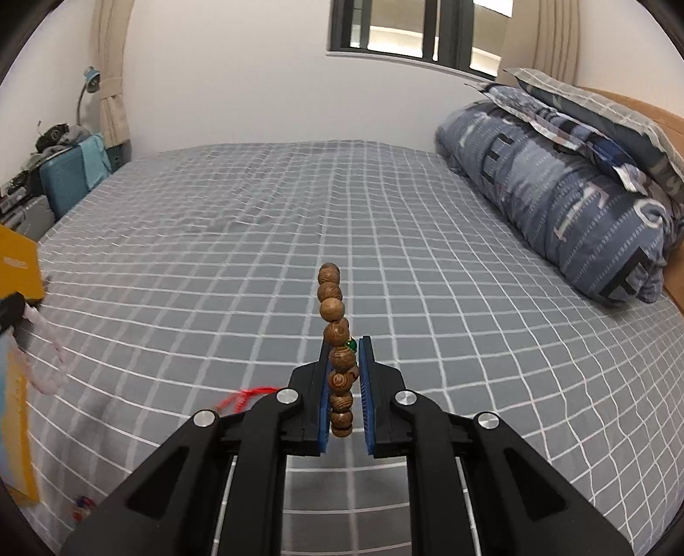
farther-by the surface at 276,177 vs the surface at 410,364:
0.48 metres
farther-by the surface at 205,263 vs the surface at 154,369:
0.18 metres
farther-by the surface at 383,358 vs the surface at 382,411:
0.20 metres
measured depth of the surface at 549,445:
0.17 metres
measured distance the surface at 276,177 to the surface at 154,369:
0.65 metres
